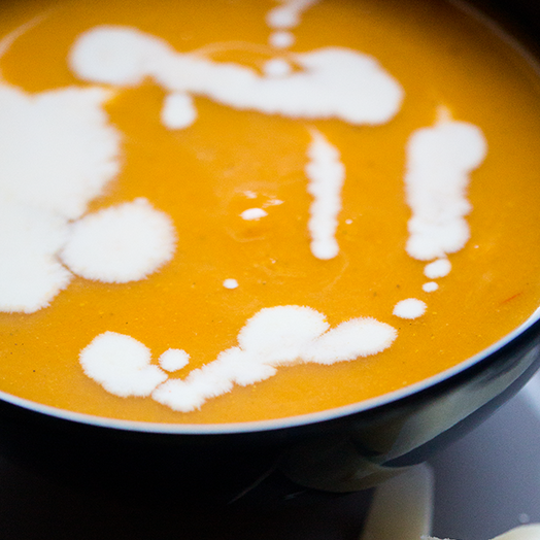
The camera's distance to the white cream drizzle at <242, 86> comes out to 318 mm.
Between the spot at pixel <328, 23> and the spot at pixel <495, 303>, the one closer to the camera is the spot at pixel <495, 303>.
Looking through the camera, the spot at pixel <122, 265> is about 280 mm away.
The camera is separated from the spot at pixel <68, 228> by 287 mm.
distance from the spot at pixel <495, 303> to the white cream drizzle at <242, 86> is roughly 76 mm
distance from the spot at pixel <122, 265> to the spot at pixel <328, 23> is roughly 86 mm
